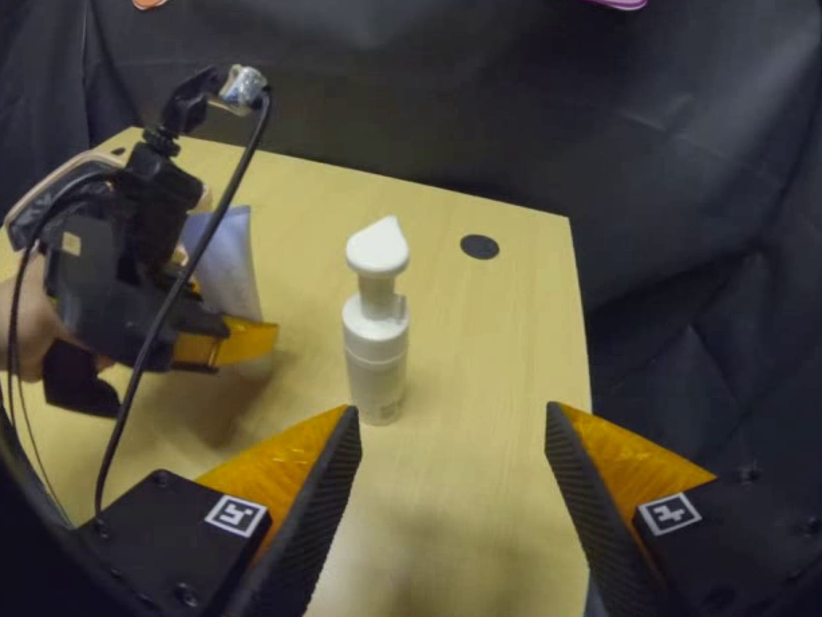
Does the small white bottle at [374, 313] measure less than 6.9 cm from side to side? yes
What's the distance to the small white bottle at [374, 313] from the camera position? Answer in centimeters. approximately 27.4 cm
